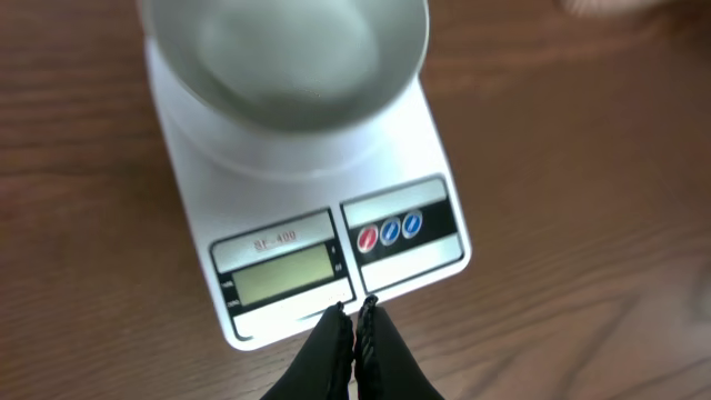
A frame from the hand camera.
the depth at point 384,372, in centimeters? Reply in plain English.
It's 6 cm away.

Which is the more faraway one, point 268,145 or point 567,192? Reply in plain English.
Farther: point 567,192

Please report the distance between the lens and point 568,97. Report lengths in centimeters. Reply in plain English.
It's about 28 cm away.

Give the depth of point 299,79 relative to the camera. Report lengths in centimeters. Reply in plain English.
19 cm from the camera.

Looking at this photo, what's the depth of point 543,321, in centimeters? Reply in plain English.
Looks like 25 cm.

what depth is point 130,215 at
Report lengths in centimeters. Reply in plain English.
About 20 cm.

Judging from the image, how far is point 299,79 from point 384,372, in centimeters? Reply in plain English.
Looks like 17 cm.

